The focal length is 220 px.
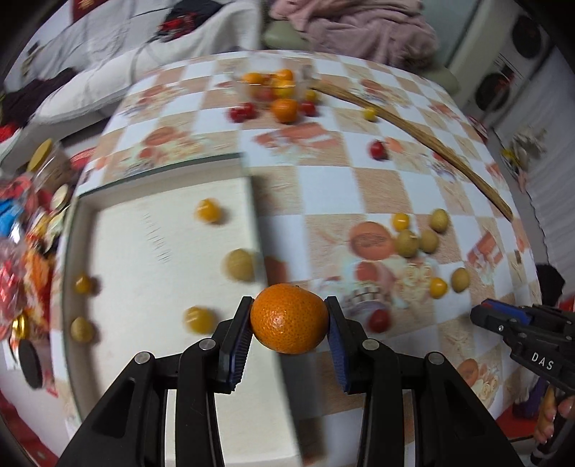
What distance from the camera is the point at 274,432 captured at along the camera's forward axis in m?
0.139

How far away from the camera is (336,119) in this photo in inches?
10.88

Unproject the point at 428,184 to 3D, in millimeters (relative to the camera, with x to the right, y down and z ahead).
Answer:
(189, -83, 251)

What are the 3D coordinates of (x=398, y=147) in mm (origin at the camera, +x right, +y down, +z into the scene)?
(156, -142, 270)

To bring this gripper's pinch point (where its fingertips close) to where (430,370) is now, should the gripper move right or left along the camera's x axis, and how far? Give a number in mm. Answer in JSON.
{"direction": "right", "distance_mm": 49}

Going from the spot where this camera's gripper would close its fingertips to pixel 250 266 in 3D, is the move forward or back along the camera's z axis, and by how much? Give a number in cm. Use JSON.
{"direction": "forward", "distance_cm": 3.9}

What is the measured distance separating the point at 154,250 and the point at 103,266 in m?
0.070

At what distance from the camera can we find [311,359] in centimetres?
16.9

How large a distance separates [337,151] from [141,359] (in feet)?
0.897

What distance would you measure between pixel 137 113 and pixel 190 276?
0.322m

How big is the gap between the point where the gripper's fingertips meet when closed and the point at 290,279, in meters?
0.062

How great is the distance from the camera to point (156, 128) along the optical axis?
9.78 inches

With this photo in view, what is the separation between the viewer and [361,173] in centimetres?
24.2

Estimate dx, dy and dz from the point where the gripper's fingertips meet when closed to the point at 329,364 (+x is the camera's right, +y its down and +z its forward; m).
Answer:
(0.034, 0.067, 0.038)

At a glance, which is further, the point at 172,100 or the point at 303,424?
the point at 172,100

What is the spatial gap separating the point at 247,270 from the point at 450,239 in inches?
9.46

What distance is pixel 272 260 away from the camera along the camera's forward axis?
19.6cm

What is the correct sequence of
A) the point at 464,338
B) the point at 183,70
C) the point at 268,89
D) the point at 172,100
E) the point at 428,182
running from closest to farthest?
1. the point at 464,338
2. the point at 268,89
3. the point at 428,182
4. the point at 172,100
5. the point at 183,70

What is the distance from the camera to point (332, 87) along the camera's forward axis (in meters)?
0.300

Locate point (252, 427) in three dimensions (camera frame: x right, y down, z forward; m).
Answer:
(-0.032, 0.155, 0.139)

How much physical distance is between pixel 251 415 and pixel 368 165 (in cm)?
29.2

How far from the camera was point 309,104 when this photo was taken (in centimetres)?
25.9

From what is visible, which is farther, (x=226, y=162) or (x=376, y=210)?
(x=376, y=210)

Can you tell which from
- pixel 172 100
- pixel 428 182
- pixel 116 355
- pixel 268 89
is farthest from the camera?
pixel 172 100

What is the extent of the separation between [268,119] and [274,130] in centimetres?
2.6

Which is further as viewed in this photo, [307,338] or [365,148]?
[365,148]

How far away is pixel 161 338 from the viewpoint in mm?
157
